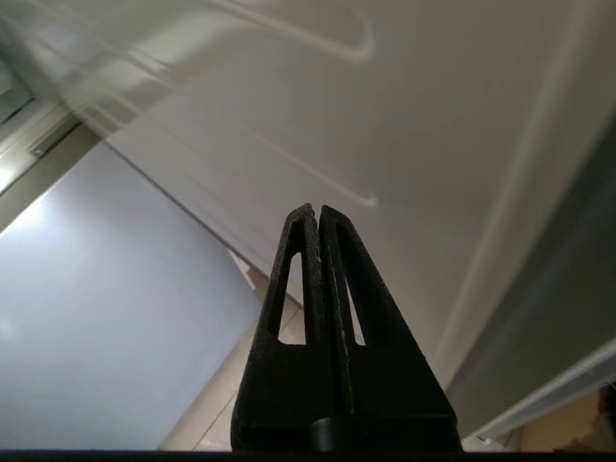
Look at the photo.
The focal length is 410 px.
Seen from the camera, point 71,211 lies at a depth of 0.58 meters.
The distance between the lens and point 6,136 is 0.53 meters.
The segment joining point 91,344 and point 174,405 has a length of 0.40 meters.
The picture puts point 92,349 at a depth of 0.72 meters.
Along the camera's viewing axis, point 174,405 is 1.03 meters out.
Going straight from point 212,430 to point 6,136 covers 0.89 meters.
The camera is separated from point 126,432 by 0.90 meters.
